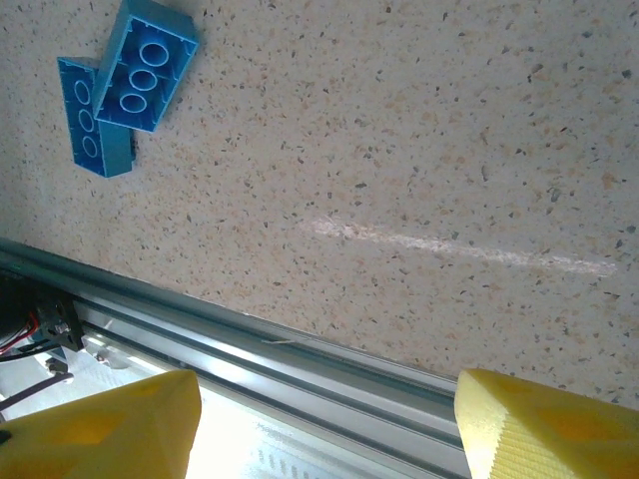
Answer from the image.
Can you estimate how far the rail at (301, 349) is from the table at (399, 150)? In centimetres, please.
about 15 cm
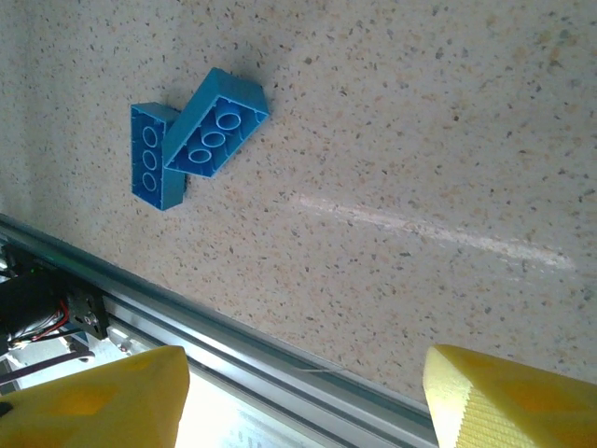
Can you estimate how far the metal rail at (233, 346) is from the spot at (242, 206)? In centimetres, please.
about 13 cm
